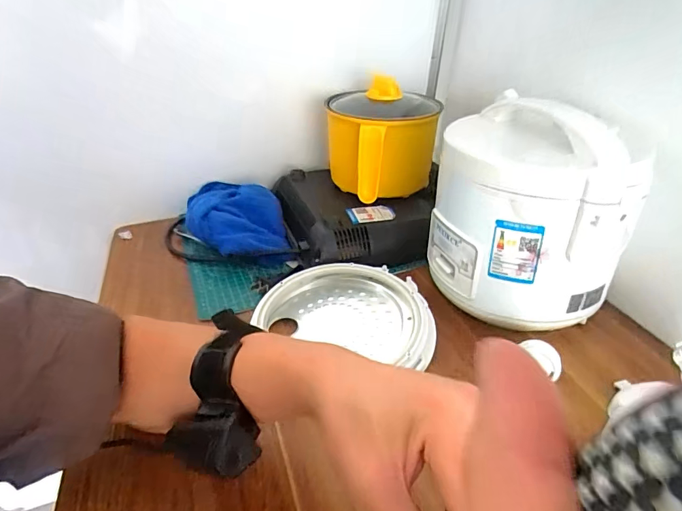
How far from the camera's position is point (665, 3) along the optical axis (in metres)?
0.787

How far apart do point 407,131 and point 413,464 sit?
478mm

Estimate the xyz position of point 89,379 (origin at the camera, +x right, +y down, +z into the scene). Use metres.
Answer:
(-0.168, 0.083, 0.301)

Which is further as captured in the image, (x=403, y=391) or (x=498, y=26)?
(x=498, y=26)

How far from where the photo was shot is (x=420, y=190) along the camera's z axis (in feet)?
2.199

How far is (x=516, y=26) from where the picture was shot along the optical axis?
80.3 cm

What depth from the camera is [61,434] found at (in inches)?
11.77

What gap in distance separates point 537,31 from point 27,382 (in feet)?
3.041

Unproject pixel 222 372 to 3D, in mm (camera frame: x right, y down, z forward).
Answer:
(-83, 82, 312)

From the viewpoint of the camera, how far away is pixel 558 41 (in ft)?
2.773

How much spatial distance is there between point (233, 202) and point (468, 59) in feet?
1.800

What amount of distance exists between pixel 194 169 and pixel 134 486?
16.74 inches

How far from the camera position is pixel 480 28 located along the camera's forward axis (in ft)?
2.581

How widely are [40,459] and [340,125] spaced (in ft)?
1.601

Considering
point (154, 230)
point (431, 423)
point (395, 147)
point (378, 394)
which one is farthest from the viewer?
point (154, 230)

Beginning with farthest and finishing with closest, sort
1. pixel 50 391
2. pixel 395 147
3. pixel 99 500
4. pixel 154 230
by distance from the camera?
pixel 154 230 → pixel 395 147 → pixel 99 500 → pixel 50 391

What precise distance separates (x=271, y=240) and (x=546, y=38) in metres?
0.662

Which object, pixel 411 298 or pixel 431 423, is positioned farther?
pixel 411 298

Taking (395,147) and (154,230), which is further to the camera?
(154,230)

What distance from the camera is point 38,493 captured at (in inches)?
42.05

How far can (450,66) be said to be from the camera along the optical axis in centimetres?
86.7

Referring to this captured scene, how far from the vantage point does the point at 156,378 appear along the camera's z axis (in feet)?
1.164

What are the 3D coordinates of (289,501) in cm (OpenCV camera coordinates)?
(-3.9, 18.9, 34.1)
